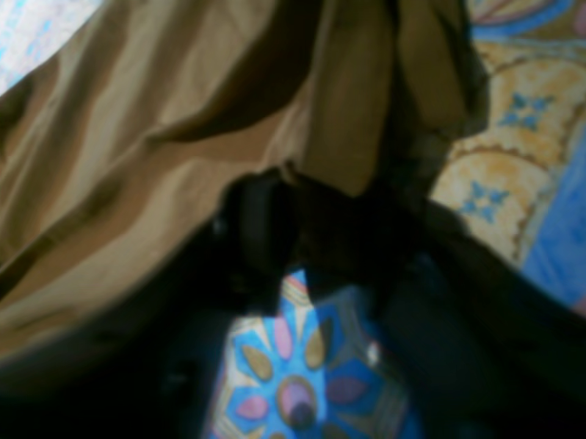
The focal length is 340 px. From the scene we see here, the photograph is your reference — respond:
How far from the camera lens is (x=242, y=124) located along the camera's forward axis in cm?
14.6

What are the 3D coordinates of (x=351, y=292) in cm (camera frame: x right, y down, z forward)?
(1.8, 2.2, 10.1)

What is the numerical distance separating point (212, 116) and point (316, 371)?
4.41 inches

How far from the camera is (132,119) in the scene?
0.18 metres

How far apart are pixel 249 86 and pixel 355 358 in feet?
0.37

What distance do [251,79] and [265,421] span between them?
131 mm

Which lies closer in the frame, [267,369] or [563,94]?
[563,94]

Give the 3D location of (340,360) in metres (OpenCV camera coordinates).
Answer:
(0.016, 0.045, 0.107)

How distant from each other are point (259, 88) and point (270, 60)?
1.1 cm

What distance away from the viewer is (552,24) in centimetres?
8.8

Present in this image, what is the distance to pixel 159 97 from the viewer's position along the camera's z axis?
0.576 feet

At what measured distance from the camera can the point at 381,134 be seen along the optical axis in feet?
0.31

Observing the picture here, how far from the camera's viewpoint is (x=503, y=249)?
8.6 centimetres

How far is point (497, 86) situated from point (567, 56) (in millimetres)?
17

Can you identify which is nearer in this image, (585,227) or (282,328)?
(585,227)

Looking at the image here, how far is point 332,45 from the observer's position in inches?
3.75

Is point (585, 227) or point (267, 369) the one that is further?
point (267, 369)

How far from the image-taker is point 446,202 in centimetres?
9.6

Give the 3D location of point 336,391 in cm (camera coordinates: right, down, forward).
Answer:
(1.4, 5.5, 10.6)

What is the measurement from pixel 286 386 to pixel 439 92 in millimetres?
107

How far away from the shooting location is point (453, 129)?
0.311 feet
